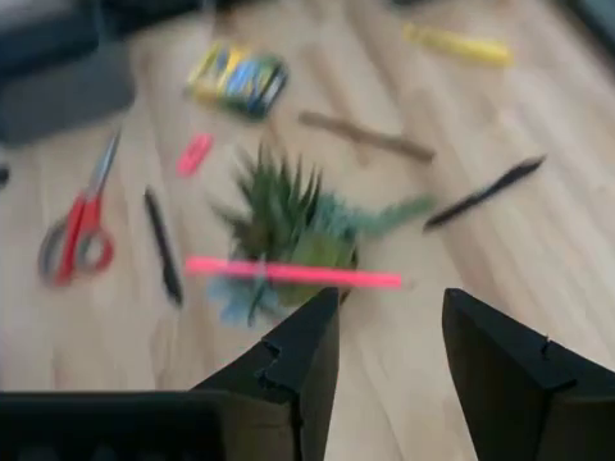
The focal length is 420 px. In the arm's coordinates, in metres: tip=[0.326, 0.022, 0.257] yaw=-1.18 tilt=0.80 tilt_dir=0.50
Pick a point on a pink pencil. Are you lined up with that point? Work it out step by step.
Pink pencil: at (318, 275)
Spot straight below the gripper: (405, 387)
Error right in the image ≈ -0.063 m
Error up in the image ≈ 0.076 m
Image right, in the arm's axes = (cos(yaw), sin(yaw)) = (cos(-1.18), sin(-1.18)) = (0.381, -0.925)
Image up, in the arm's axes = (-sin(yaw), cos(yaw)) = (0.925, 0.381)
Move = error right × image right + error up × image up = -0.063 × (0.381, -0.925) + 0.076 × (0.925, 0.381) = (0.046, 0.087) m
Target = tip + move = (0.326, 0.022) + (0.046, 0.087) = (0.372, 0.109) m
Length of the move = √(0.046² + 0.087²) = 0.098 m
Lined up (within 0.02 m)? 0.098 ≥ 0.02, so no
